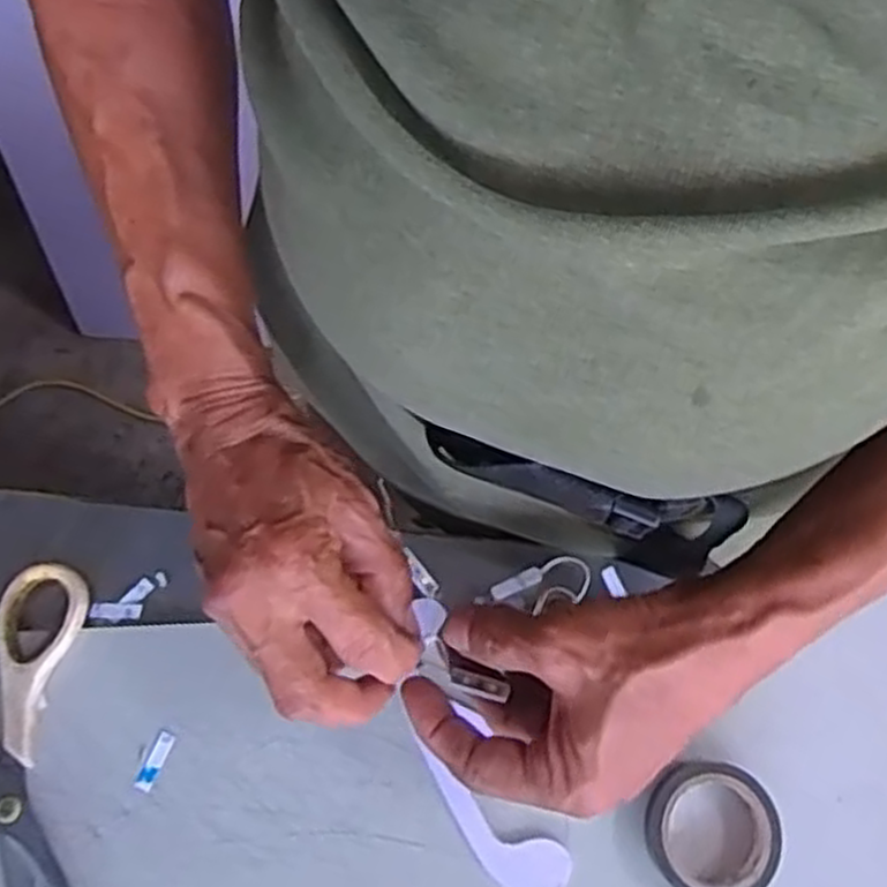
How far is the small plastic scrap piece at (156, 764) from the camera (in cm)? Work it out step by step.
Endpoints: (168, 729), (138, 790)
Physical size: about 3.2 cm
Size in the image = sqrt((168 - 138)^2 + (790 - 729)^2) = 68 px
Focal length: about 880 px
Distance from the camera = focal length * physical size / size in the image = 880 * 3.2 / 68 = 41.4 cm
